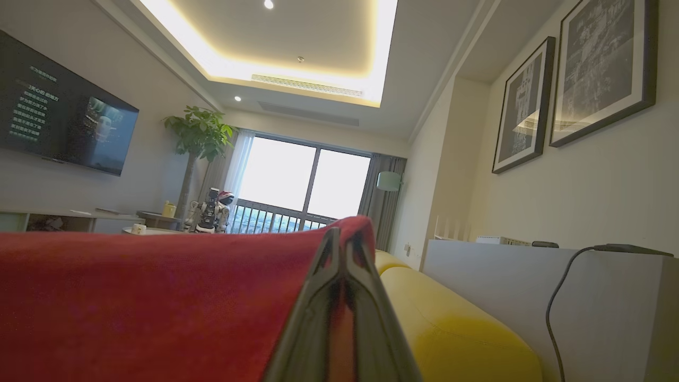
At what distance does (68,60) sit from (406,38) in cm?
271.7

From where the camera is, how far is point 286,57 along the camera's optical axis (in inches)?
113.27

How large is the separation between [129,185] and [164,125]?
0.83m

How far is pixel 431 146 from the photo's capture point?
2.31 metres

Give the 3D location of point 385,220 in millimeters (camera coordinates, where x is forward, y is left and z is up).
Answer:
(3797, -664, -127)

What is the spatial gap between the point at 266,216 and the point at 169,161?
1537mm

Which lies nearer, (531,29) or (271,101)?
(531,29)

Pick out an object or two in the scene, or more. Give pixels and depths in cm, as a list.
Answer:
- yellow sofa (451,317): 62.9 cm
- potted plant (199,132): 317.2 cm
- grey ledge (531,276): 65.4 cm
- wall screen (64,111): 196.1 cm

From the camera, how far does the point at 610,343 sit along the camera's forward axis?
422mm

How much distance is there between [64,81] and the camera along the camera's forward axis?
75.43 inches

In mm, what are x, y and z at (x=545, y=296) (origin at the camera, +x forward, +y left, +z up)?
(590, -472, -194)

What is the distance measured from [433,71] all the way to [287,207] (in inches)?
110.36

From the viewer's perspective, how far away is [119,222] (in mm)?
2375

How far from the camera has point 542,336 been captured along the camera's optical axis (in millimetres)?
574

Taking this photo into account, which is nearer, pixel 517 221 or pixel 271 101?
pixel 517 221

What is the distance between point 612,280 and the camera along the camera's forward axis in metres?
0.44

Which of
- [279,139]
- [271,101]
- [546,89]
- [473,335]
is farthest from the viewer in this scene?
[279,139]

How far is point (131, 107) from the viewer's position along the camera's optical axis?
2532mm
